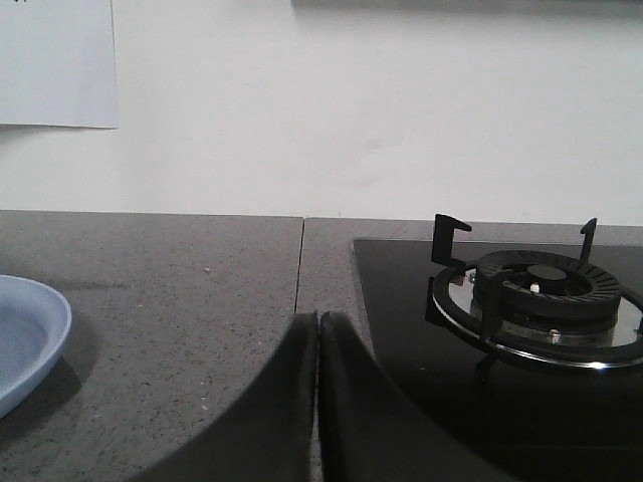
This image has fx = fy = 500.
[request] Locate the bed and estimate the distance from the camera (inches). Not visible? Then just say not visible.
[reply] not visible
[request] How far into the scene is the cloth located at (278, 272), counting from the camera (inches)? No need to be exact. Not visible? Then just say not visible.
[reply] not visible
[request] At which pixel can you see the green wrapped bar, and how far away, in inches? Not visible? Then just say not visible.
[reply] not visible
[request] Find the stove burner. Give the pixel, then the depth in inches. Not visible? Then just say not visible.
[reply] (548, 291), 16 inches
